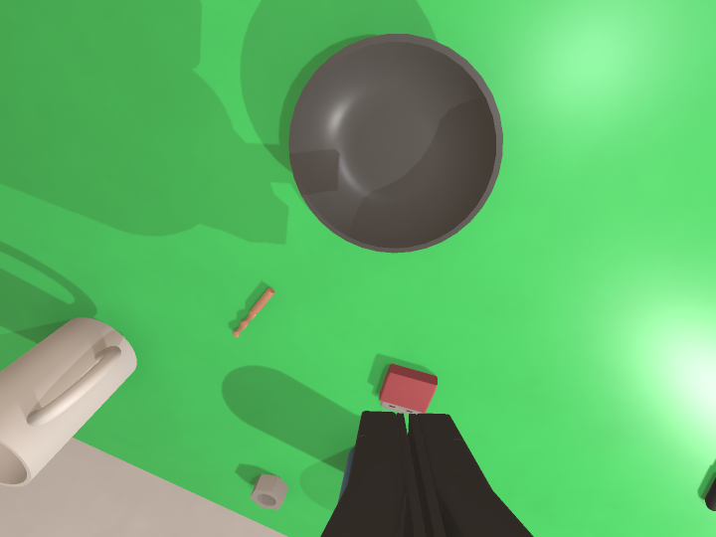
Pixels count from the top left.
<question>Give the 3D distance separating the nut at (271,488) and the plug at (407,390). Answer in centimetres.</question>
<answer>The distance is about 20.4cm.</answer>
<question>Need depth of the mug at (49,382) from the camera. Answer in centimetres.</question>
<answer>27.4cm or so.</answer>
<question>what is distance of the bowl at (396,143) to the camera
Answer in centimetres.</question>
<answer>The depth is 20.8cm.</answer>
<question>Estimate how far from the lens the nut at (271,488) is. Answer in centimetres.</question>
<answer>That's 38.4cm.</answer>
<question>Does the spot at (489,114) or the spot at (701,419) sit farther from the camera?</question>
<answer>the spot at (701,419)</answer>
